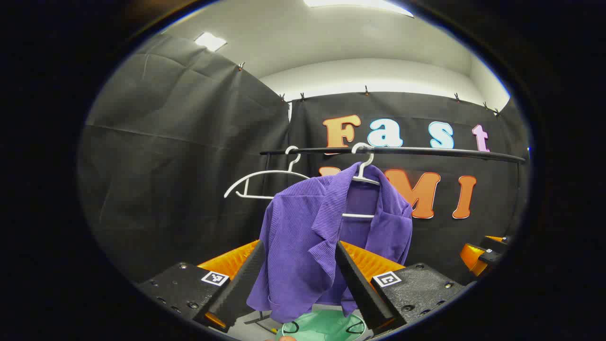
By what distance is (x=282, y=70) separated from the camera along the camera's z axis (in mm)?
1985

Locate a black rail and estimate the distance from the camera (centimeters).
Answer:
(426, 151), 26.6 centimeters

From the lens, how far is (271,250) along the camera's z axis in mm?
255

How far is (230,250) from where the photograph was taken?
636mm

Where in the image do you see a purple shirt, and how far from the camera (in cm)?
(313,237), 28.3 cm

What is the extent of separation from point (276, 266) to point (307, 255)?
7.1 cm

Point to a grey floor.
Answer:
(251, 327)

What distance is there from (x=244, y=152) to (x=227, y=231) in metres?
0.485

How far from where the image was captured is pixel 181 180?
450 millimetres

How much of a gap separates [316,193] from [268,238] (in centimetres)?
14.7

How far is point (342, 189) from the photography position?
284 millimetres

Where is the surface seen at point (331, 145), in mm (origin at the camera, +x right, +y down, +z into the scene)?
(190, -203, 965)

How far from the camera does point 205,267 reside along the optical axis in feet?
0.223

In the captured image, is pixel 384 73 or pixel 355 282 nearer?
pixel 355 282

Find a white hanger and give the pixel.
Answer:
[363, 179]

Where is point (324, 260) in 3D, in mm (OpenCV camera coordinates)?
(43, 195, 250)

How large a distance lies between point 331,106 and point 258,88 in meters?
0.542

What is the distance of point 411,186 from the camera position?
689mm

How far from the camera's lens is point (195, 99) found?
46.7cm

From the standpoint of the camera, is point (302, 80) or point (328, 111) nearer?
point (328, 111)

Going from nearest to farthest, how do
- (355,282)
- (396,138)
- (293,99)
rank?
(355,282) → (396,138) → (293,99)

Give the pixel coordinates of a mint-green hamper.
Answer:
(327,327)
